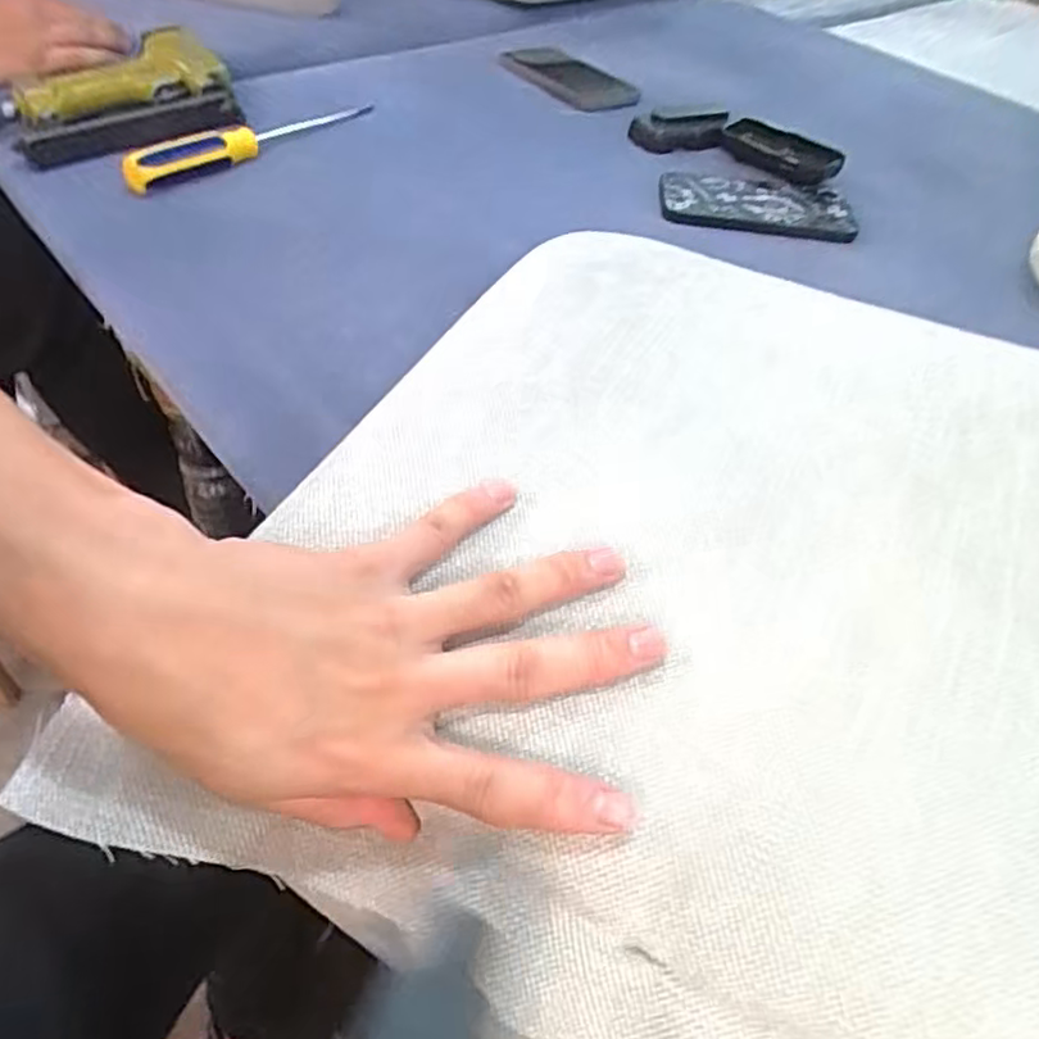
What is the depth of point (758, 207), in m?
0.649
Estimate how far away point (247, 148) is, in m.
0.652
